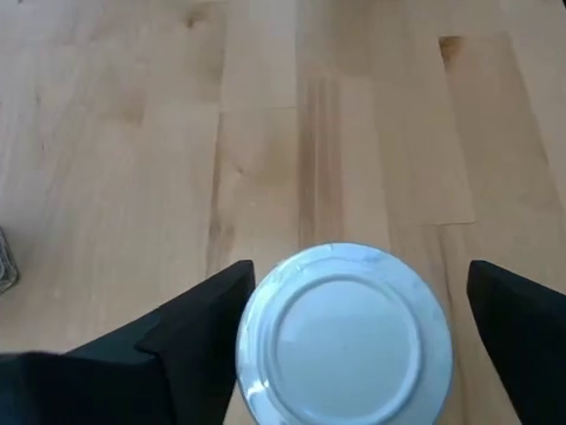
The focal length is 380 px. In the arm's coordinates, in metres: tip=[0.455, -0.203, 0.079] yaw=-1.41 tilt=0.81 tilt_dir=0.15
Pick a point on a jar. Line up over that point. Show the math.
Jar: at (343, 333)
Spot straight below the gripper: (360, 283)
Gap right in the picture ~ -0.007 m
Gap up in the picture ~ -0.019 m
Picture right, in the arm's axes = (cos(yaw), sin(yaw)) = (cos(-1.41), sin(-1.41)) = (0.160, -0.987)
Picture up, in the arm's axes = (-sin(yaw), cos(yaw)) = (0.987, 0.160)
Move = gap right * picture right + gap up * picture up = -0.007 * (0.160, -0.987) + (-0.019) * (0.987, 0.160) = (-0.020, 0.004) m
Target = tip + move = (0.455, -0.203) + (-0.020, 0.004) = (0.435, -0.199) m
Distance to move = sqrt((-0.020)**2 + 0.004**2) = 0.02040 m
Already lined up (within 0.02 m)? 0.02040 >= 0.02, so no
